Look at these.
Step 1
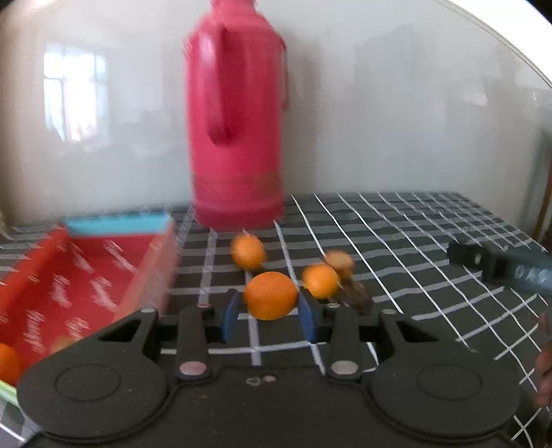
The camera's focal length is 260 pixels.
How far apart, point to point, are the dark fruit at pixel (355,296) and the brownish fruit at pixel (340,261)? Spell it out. five centimetres
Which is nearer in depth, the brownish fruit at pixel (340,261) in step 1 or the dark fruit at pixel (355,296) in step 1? the dark fruit
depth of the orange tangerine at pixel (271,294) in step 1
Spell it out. thirteen centimetres
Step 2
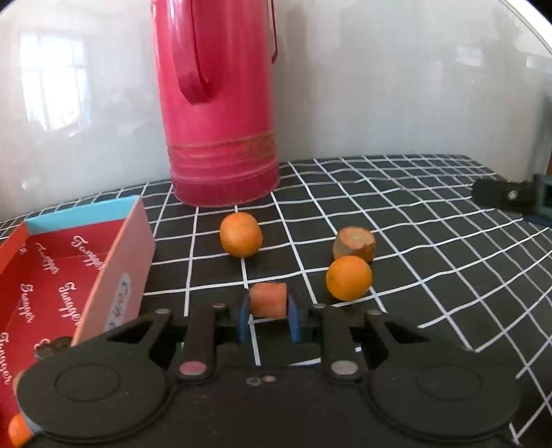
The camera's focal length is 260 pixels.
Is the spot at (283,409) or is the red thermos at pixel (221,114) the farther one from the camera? the red thermos at pixel (221,114)
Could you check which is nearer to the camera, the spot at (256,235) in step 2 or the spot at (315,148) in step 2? the spot at (256,235) in step 2
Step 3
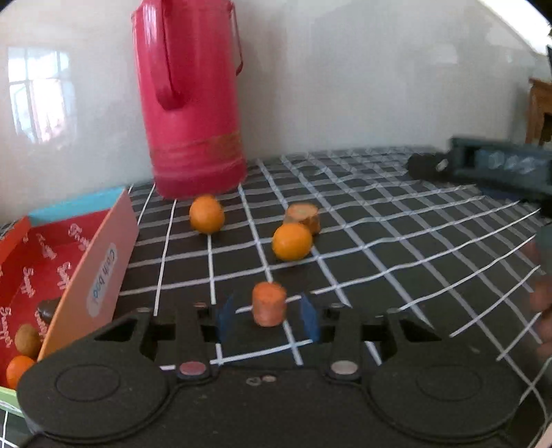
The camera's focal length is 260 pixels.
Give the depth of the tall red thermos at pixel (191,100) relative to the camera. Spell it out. twenty-seven centimetres
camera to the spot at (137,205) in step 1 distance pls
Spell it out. forty-eight centimetres
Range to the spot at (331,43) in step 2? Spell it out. thirty-three centimetres
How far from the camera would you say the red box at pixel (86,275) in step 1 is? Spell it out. twenty-six centimetres
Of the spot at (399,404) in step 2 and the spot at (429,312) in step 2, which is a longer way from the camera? the spot at (429,312) in step 2
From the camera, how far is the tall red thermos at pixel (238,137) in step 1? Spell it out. thirty-one centimetres
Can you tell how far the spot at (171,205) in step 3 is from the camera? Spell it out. thirty-two centimetres
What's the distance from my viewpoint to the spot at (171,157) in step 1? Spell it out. forty-five centimetres
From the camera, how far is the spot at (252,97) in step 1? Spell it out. twenty-nine centimetres
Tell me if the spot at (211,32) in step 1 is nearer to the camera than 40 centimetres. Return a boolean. true
